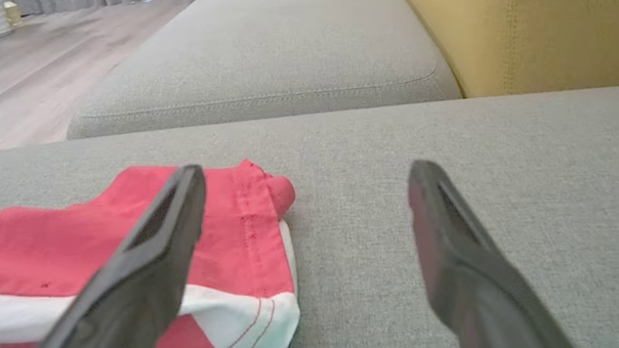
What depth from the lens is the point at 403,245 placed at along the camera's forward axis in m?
0.28

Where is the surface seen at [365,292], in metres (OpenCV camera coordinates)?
(0.028, 0.059, 0.259)

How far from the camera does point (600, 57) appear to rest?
0.56 metres

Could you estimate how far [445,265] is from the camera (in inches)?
3.32

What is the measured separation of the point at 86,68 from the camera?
2.24 m

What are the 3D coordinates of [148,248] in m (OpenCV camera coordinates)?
(-0.028, 0.013, 0.088)

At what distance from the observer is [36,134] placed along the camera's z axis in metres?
1.59

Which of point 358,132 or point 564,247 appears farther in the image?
point 358,132

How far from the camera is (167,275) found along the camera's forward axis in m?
0.09

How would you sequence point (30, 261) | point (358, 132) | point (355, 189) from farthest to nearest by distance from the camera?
point (358, 132), point (355, 189), point (30, 261)

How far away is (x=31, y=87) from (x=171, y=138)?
76.66 inches

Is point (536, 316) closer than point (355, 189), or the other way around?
point (536, 316)

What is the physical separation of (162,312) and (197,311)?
0.12 m

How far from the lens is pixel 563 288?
24.8 centimetres

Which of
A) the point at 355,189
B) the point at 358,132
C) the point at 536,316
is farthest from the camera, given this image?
the point at 358,132

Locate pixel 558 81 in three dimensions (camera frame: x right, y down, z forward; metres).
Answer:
(0.287, -0.107, 0.580)

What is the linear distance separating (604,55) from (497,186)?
345mm

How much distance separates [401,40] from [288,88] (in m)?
0.21

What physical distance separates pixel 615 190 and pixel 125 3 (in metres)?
4.08

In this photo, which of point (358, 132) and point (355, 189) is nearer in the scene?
point (355, 189)

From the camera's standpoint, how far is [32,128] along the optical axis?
164.9 cm

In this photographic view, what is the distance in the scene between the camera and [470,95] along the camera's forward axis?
2.264 feet

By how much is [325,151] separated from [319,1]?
67.3 cm
